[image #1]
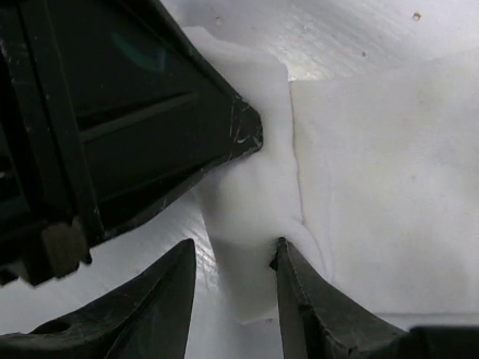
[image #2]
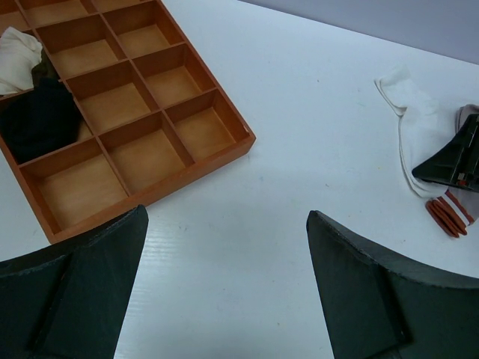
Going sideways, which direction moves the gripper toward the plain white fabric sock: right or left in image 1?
Right

